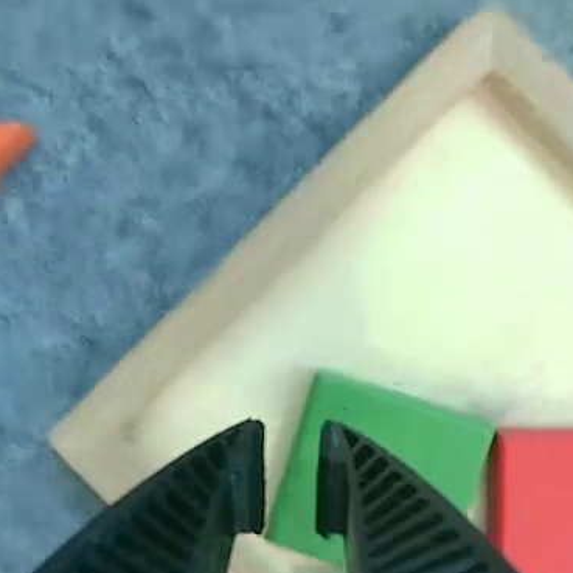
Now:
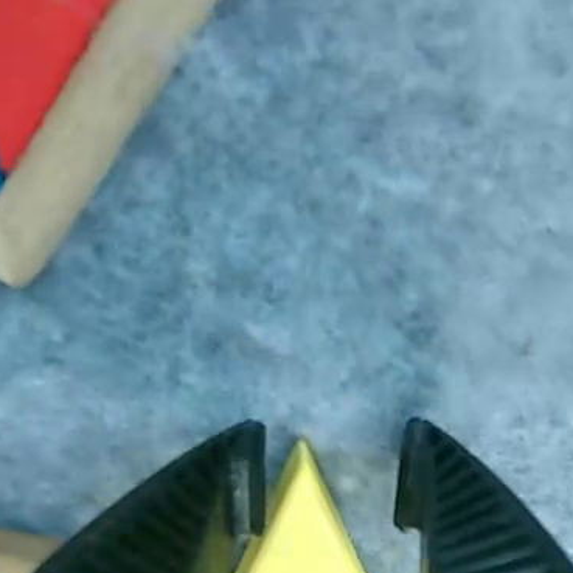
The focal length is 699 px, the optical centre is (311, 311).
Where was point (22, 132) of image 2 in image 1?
out of view
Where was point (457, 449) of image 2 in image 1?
on the gripper
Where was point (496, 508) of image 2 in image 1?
on the gripper
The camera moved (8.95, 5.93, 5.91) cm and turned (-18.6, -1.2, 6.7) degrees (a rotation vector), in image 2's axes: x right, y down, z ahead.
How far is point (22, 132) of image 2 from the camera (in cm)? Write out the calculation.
Match in image 1: out of view, so can't triangulate
Depth ≈ 9.5 cm
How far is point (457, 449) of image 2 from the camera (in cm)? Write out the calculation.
Match in image 1: it moves with the camera, so can't triangulate
Depth ≈ 10.9 cm
